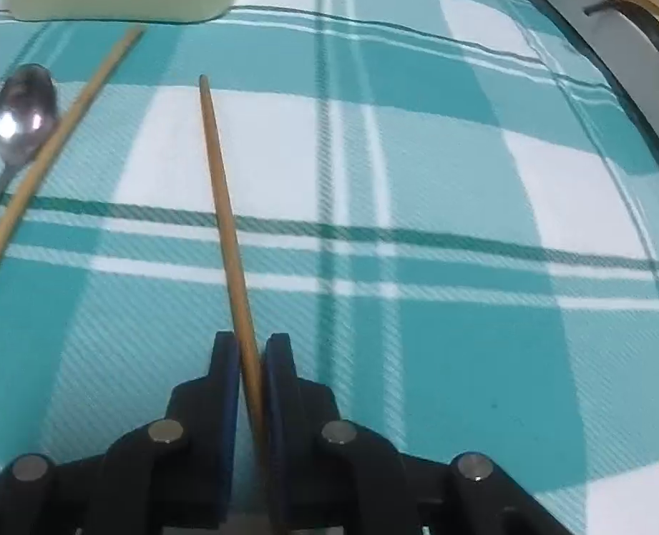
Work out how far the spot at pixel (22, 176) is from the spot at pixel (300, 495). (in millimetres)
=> about 154 mm
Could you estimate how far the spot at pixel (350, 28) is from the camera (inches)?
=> about 9.6 in
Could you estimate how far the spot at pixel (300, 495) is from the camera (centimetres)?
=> about 7.1 cm
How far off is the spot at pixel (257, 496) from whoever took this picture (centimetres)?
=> about 10.5 cm
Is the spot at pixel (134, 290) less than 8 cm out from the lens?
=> nope
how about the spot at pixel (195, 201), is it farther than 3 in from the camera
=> yep
